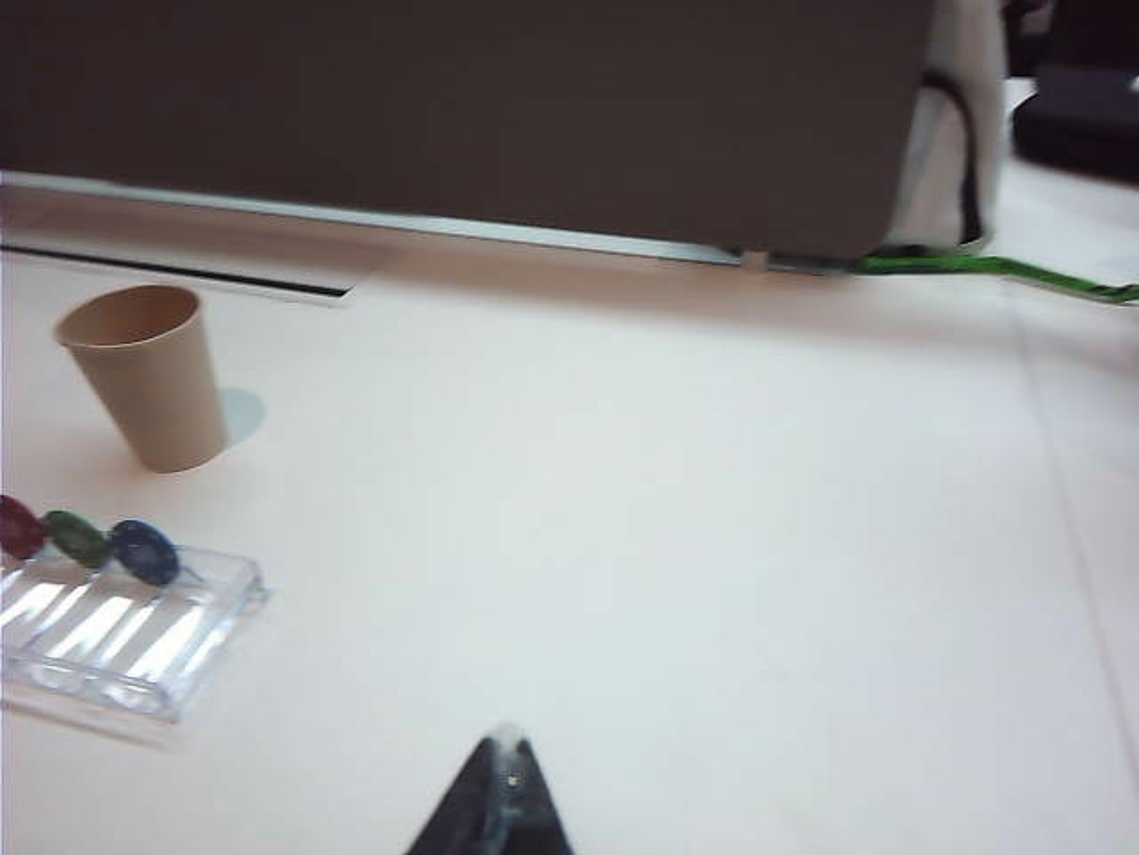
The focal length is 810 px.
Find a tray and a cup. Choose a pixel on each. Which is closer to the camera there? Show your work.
Tray: pixel (123, 627), depth ≈ 39.4 cm
Cup: pixel (148, 374), depth ≈ 44.3 cm
Compare the depths: 39.4 < 44.3
Answer: tray
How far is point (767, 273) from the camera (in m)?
0.683
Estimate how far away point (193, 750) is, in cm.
34.2
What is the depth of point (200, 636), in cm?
38.8
